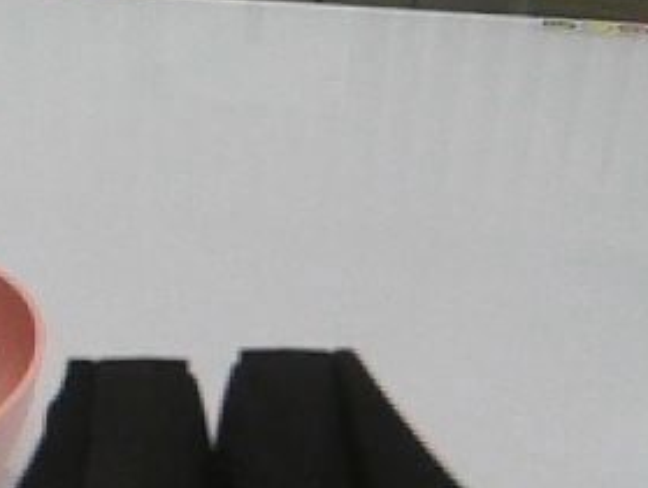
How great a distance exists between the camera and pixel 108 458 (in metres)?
0.097

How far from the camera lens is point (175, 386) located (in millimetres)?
110

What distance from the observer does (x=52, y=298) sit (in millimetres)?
485

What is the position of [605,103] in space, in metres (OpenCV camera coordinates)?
(0.176, -0.090, 0.744)

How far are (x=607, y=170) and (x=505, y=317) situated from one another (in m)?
0.178

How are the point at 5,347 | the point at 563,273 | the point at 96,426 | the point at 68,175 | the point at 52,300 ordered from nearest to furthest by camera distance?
the point at 96,426, the point at 5,347, the point at 52,300, the point at 563,273, the point at 68,175

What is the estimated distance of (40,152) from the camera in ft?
2.006

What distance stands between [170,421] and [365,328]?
386mm

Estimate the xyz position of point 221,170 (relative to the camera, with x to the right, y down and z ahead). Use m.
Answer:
(-0.054, -0.039, 0.610)

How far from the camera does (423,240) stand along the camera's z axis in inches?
22.10

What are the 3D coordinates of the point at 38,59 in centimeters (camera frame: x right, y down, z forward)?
(-18.9, -12.2, 73.6)

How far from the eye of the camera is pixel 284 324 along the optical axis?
48.6 centimetres

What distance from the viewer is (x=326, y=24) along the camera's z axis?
851mm

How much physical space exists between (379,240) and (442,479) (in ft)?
1.521

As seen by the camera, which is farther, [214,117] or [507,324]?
[214,117]

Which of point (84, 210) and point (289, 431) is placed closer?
point (289, 431)

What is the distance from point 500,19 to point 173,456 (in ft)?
2.699

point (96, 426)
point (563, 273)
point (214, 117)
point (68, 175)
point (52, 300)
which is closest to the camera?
point (96, 426)

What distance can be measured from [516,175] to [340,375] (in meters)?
0.535

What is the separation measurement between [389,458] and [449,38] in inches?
30.07

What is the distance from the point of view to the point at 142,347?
0.460 metres

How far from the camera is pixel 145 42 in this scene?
784 mm
